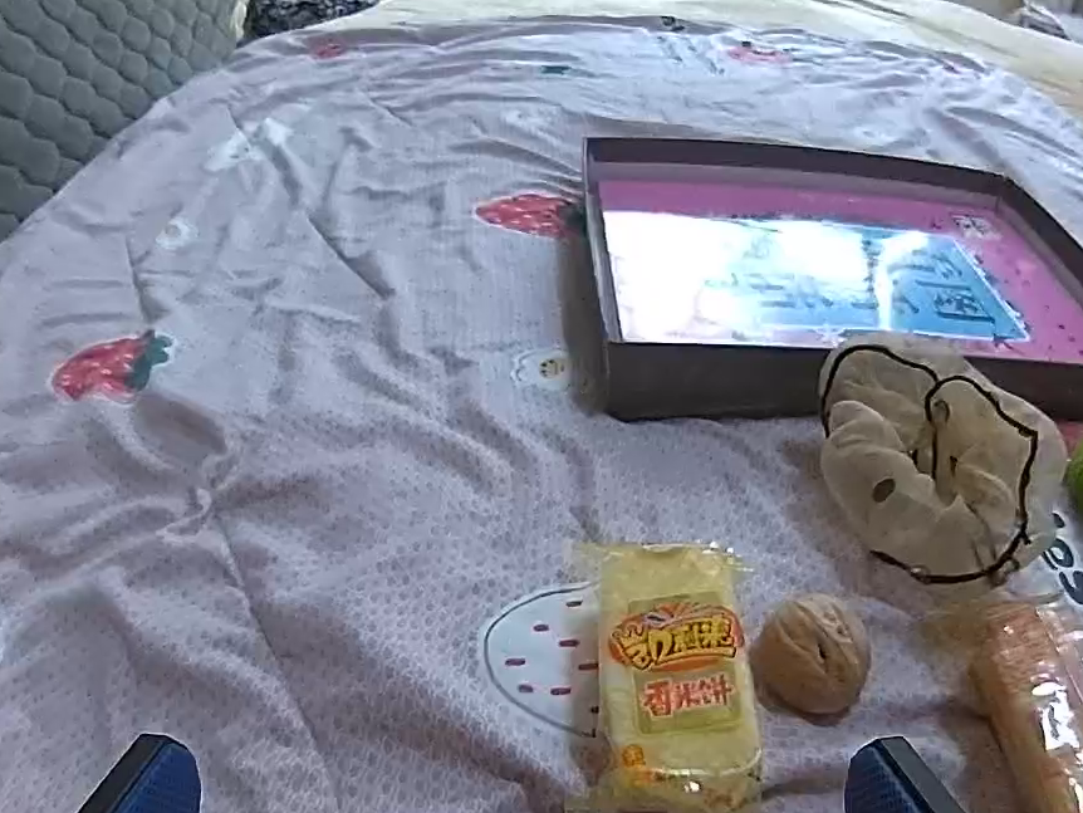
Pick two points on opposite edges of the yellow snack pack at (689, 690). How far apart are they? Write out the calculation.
True size ≈ 4.0 cm
Opposite edges: (600, 684), (754, 695)
Size in the image = sqrt((754 - 600)^2 + (695 - 684)^2) = 154 px
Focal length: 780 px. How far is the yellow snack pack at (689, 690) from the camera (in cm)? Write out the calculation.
Distance from the camera = focal length * true size / size in the image = 780 * 4.0 / 154 = 20.3 cm
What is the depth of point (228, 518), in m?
0.26
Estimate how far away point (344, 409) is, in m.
0.30
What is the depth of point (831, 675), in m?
0.20
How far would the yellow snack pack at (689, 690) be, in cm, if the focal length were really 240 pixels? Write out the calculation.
Distance from the camera = focal length * true size / size in the image = 240 * 4.0 / 154 = 6.2 cm
